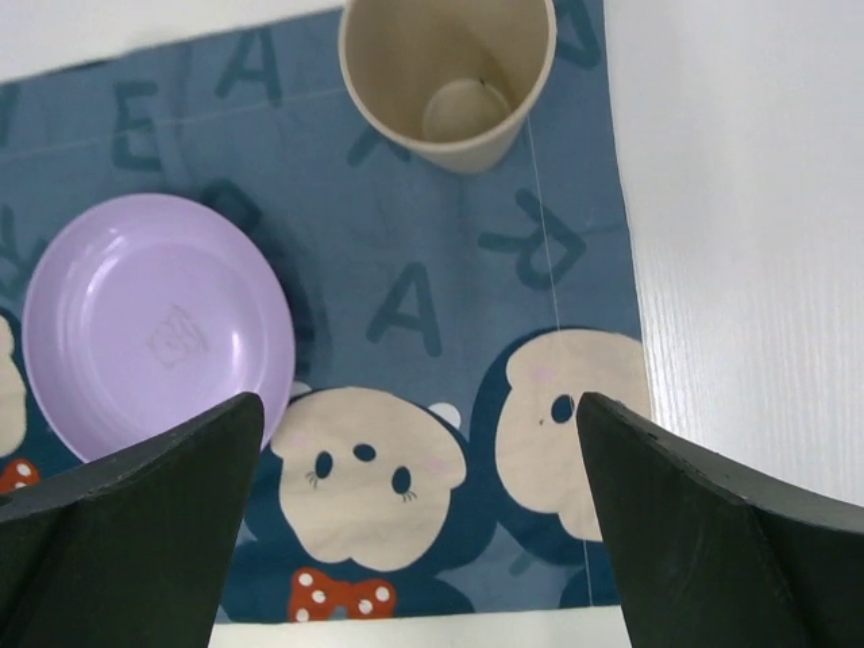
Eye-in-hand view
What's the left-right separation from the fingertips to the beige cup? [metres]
0.013 meters right
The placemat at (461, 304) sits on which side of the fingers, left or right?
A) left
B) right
B)
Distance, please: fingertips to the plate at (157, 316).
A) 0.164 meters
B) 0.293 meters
B)
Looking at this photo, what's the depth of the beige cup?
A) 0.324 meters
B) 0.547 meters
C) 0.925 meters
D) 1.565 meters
A)
